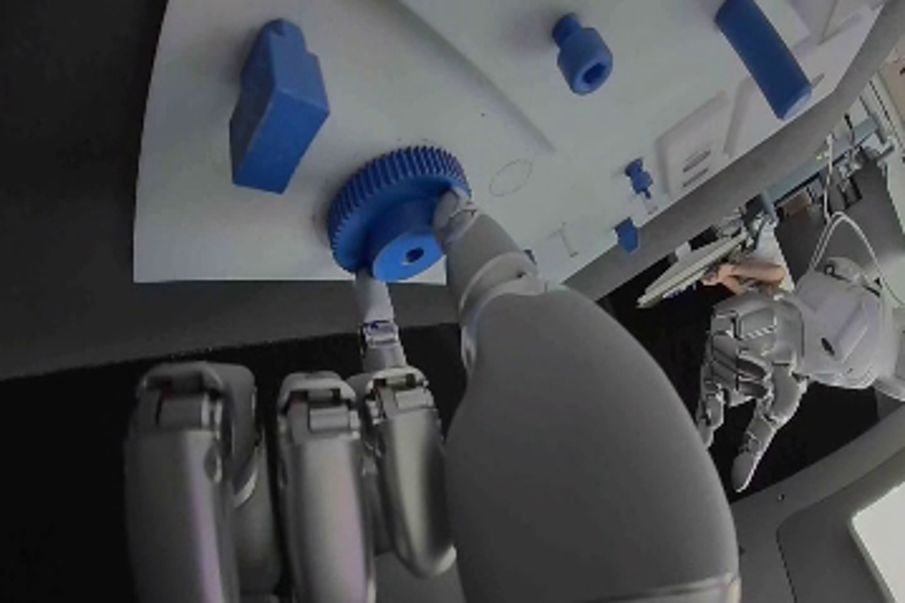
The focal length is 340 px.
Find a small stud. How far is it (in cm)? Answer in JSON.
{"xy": [583, 51], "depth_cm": 6.8}
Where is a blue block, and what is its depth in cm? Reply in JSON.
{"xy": [278, 102], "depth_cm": 4.9}
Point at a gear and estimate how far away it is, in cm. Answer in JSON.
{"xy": [402, 213], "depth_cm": 11.7}
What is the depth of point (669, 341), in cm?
268.6
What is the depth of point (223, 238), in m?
0.101
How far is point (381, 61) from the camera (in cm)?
7.7
